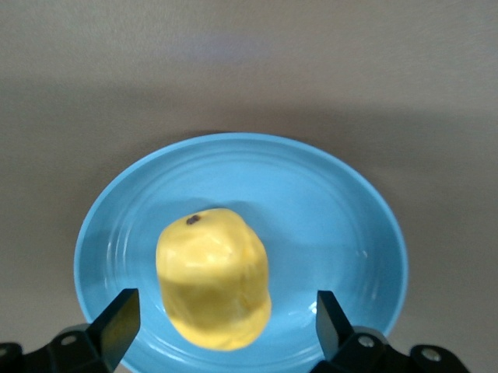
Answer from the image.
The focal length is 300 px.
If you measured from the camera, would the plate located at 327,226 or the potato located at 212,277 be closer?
the potato
